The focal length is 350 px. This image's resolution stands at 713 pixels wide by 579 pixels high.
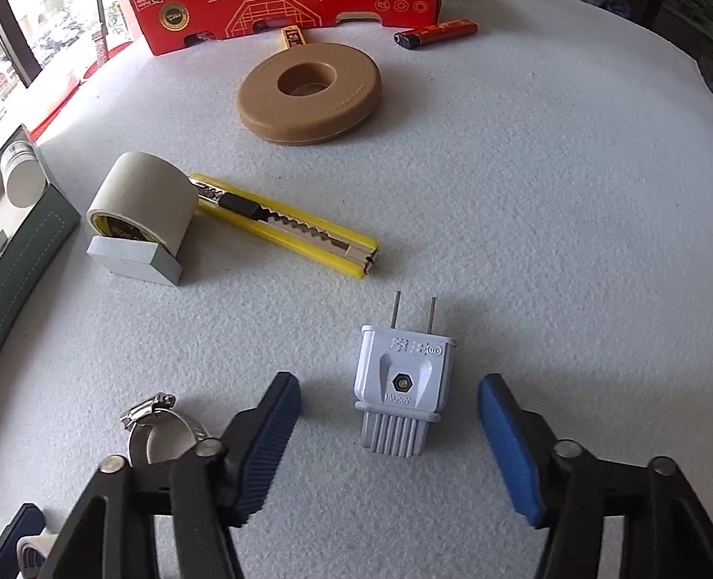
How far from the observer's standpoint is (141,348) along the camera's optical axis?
0.136 meters

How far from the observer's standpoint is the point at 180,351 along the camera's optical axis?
0.442 feet

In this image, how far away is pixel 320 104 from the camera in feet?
0.540

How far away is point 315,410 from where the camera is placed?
0.122 metres

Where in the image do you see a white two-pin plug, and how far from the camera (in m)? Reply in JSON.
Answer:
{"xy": [401, 381], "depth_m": 0.110}

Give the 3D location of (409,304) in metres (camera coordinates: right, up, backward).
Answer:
(0.021, -0.006, -0.135)

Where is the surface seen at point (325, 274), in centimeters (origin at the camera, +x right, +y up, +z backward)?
(-1.3, 0.6, -14.3)

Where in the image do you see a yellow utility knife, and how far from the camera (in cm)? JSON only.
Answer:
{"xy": [295, 231], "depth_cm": 14.3}

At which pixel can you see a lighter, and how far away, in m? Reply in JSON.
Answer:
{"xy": [437, 33], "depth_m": 0.211}

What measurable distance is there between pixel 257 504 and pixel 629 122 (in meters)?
0.302

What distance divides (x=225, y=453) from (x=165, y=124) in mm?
226

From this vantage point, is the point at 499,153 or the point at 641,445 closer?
the point at 641,445

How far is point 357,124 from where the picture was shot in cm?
17.9

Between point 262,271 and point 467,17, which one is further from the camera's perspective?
point 467,17

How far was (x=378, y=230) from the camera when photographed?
0.490 feet

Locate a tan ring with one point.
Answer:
(309, 92)

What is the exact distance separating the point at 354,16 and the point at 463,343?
275mm

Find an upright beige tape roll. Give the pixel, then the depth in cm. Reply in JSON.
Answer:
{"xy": [144, 200], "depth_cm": 11.8}

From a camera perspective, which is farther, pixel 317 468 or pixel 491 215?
pixel 491 215

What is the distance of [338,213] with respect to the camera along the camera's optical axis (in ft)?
0.507

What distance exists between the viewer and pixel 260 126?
6.52 inches

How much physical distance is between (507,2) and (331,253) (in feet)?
1.212

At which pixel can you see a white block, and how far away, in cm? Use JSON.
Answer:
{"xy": [136, 262], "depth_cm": 12.8}
